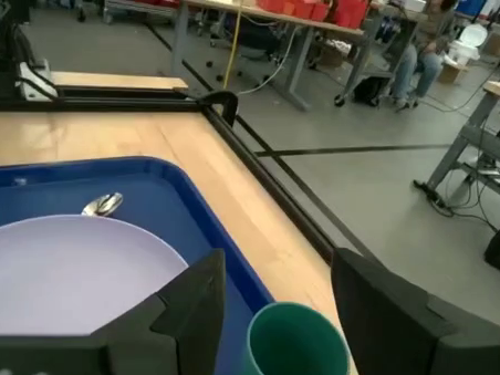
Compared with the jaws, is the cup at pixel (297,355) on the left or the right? Right, I think.
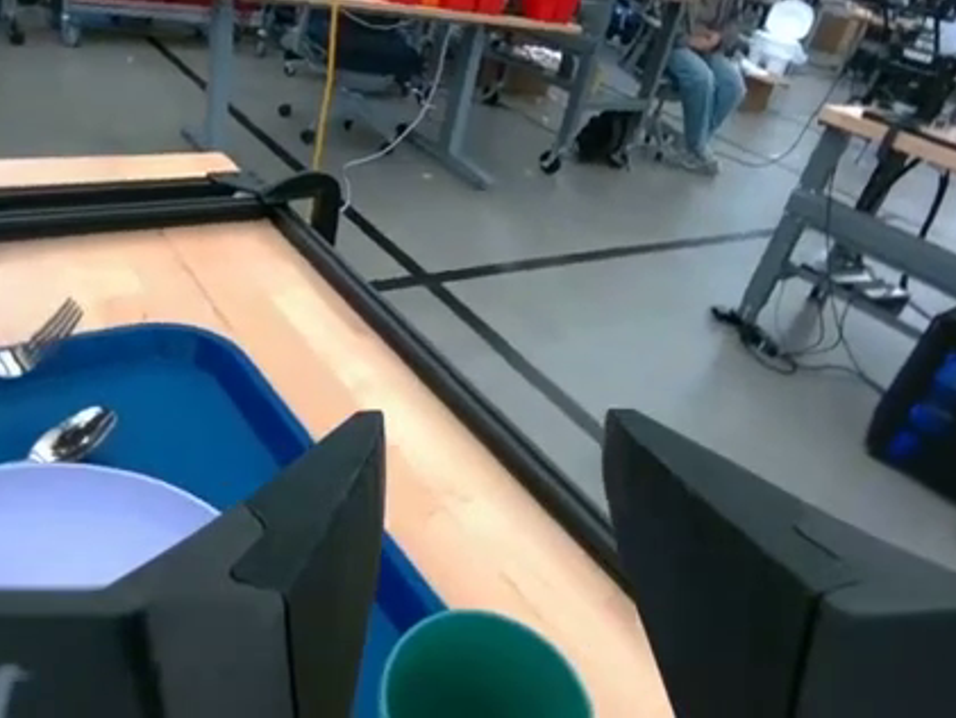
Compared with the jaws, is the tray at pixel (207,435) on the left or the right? Left, I think.
